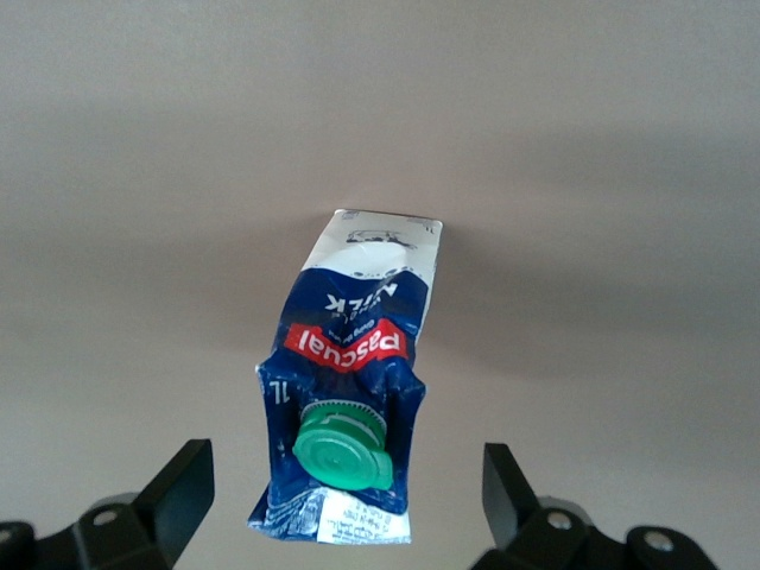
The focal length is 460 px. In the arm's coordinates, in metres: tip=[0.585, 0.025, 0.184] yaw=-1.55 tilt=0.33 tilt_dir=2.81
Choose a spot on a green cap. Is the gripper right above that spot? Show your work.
Green cap: at (339, 448)
Going straight down, the gripper lands at: (352, 454)
Gap right in the image ~ -0.002 m
Gap up in the image ~ 0.012 m
Image right, in the arm's axes = (cos(yaw), sin(yaw)) = (cos(-1.55), sin(-1.55)) = (0.021, -1.000)
Image up, in the arm's axes = (-sin(yaw), cos(yaw)) = (1.000, 0.021)
Move = gap right * image right + gap up * image up = -0.002 * (0.021, -1.000) + 0.012 * (1.000, 0.021) = (0.012, 0.002) m
Target = tip + move = (0.585, 0.025) + (0.012, 0.002) = (0.597, 0.027) m
Distance to move = sqrt(0.012**2 + 0.002**2) = 0.012 m
Lined up (within 0.02 m)? 0.012 < 0.02, so yes
